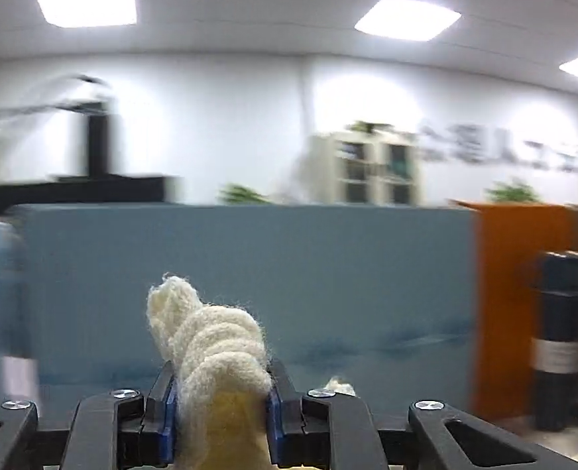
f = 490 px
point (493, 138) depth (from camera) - 4.5 meters
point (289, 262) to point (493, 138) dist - 4.6 meters
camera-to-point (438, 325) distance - 0.5 meters
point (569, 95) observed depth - 4.8 meters
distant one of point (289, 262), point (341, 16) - point (341, 16)
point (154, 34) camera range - 3.6 meters
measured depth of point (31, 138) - 3.5 meters
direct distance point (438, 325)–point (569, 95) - 5.5 meters
